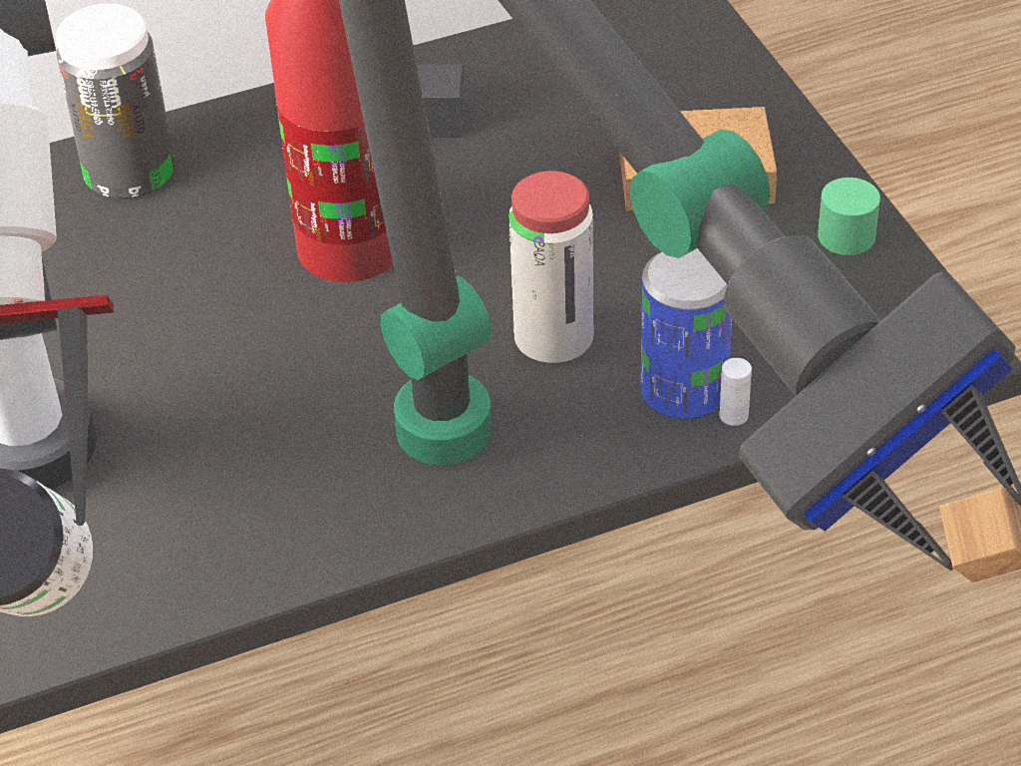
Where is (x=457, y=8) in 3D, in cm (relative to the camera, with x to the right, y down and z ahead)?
(-5.6, -39.1, 229.5)

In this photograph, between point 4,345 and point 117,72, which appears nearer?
point 4,345

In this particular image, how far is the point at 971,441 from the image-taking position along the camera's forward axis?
3.683 feet

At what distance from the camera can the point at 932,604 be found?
7.918ft

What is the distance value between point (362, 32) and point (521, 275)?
0.293 meters

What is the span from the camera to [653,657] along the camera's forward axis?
2.375 metres

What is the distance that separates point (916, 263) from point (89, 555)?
0.779m

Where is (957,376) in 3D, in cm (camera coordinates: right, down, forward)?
(23.0, -0.3, 113.0)

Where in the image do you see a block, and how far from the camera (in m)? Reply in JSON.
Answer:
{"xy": [983, 535], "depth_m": 1.093}

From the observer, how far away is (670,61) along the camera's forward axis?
195.4 cm

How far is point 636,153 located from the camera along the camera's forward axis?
1.247m

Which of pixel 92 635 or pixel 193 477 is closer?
pixel 92 635

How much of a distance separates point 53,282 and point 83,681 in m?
0.406

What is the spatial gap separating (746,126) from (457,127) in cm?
24.7

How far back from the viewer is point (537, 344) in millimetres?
1675

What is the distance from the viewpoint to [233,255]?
1.792m

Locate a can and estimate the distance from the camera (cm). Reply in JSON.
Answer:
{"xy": [683, 335], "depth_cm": 158.0}

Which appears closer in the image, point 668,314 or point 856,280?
point 668,314

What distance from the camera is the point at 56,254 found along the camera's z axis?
70.86 inches
